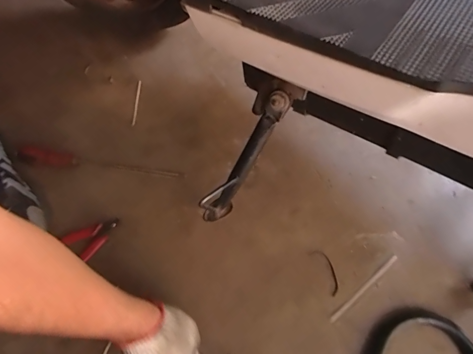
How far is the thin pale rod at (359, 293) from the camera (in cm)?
53.0
